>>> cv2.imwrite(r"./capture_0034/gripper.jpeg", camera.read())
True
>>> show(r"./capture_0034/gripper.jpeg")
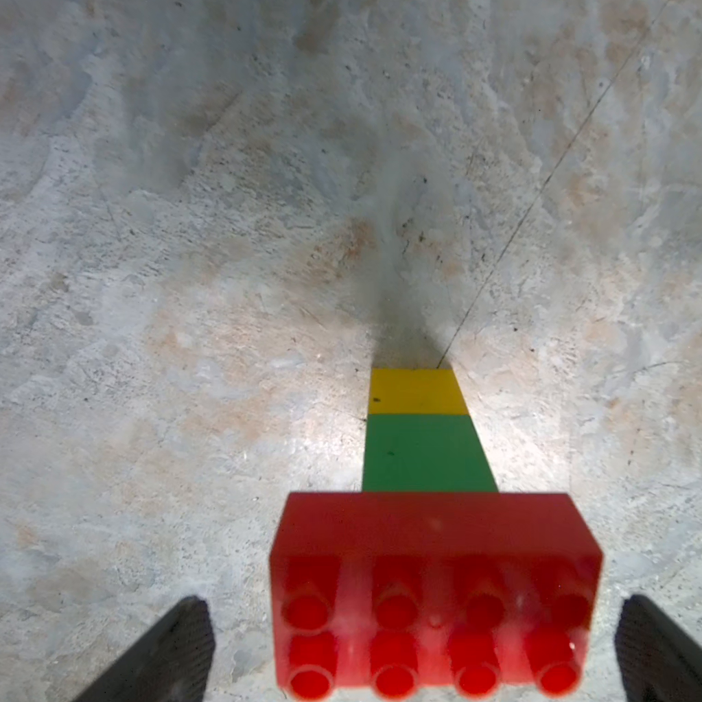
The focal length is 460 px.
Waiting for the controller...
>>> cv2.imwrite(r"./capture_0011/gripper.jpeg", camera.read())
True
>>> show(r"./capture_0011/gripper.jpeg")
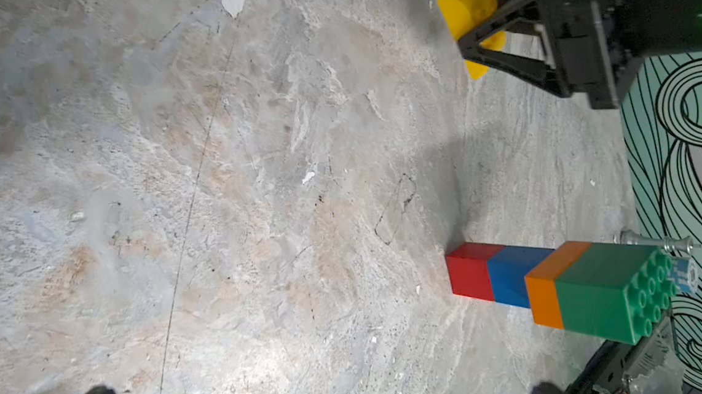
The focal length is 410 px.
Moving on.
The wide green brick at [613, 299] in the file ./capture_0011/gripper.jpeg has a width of 6.8 centimeters.
